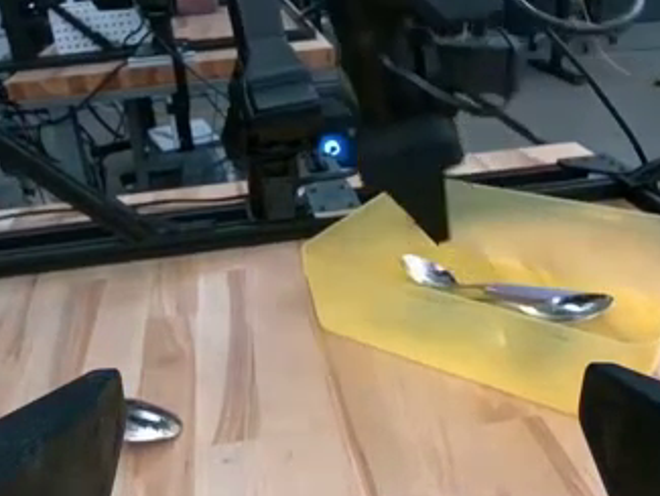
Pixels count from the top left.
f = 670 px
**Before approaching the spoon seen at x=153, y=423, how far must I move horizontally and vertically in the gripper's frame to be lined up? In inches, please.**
Left: 4.4 in, down: 6.9 in

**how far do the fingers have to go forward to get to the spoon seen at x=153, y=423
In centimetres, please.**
27.7 cm

